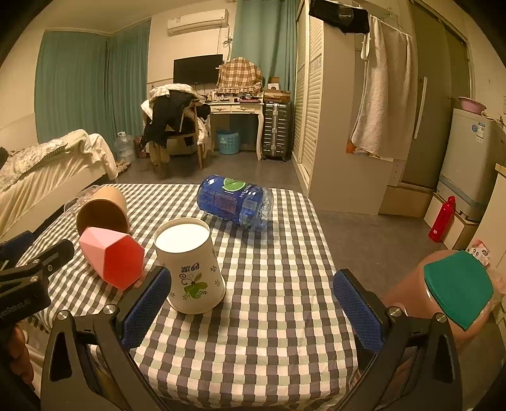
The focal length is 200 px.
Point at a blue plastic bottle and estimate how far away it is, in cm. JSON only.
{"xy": [241, 203], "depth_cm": 27.1}
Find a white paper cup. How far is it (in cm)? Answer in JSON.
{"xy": [183, 243], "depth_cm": 15.8}
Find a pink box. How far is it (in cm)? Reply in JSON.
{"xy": [113, 253], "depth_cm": 17.0}
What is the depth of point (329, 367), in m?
0.126
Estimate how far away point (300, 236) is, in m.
0.298
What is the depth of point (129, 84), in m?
2.307
